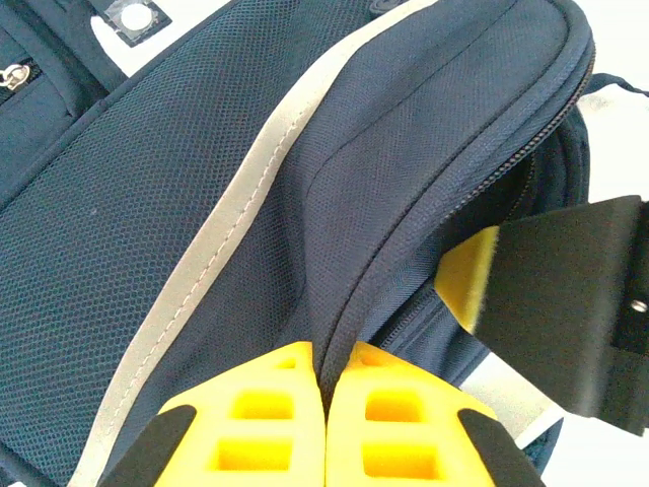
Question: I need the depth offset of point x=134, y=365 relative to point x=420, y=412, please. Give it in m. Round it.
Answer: 0.07 meters

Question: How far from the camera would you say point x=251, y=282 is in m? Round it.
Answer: 0.13 meters

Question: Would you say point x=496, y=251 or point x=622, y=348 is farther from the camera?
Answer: point x=496, y=251

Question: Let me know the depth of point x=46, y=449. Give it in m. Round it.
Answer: 0.14 meters

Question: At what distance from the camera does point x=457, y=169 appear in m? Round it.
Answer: 0.08 meters

